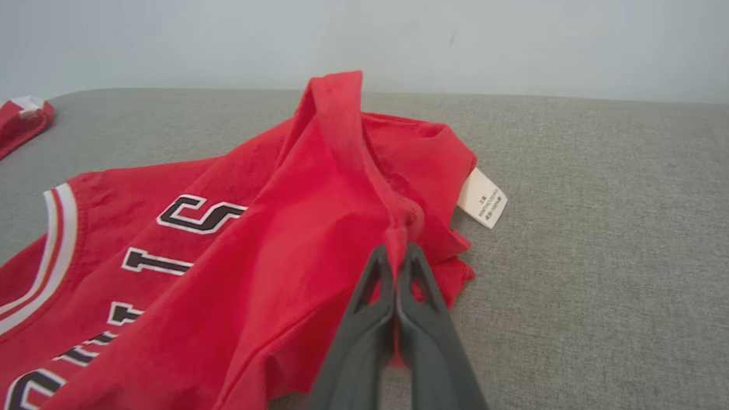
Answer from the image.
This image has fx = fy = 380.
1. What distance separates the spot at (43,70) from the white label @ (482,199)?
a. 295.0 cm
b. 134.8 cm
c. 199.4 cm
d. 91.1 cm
d
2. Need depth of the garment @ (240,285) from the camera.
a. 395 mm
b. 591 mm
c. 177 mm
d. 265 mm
c
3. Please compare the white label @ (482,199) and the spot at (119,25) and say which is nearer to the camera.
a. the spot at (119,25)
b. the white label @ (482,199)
b
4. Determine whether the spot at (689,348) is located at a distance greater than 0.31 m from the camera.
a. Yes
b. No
b
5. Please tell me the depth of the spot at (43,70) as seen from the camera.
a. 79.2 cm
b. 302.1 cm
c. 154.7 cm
a
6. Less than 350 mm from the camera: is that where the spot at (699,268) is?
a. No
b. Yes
b
